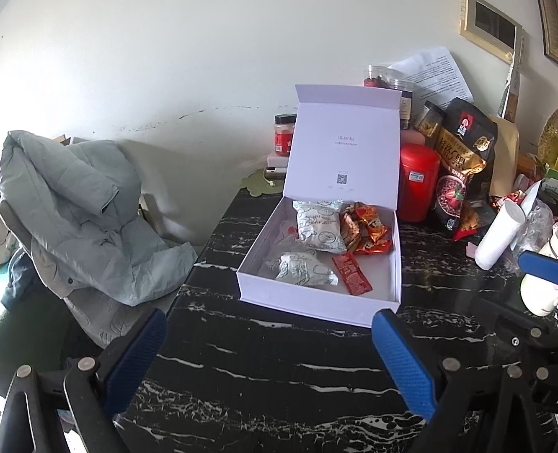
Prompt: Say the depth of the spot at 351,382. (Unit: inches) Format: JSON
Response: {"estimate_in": 10.3}

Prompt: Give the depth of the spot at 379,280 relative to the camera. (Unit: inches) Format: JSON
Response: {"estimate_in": 15.2}

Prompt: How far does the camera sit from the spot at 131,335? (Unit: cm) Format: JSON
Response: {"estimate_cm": 7.9}

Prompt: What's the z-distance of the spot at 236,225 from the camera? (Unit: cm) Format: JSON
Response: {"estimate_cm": 53.9}

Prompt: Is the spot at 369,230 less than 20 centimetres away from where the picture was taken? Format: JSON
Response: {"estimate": false}

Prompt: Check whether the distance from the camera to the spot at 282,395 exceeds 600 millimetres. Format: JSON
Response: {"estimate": false}

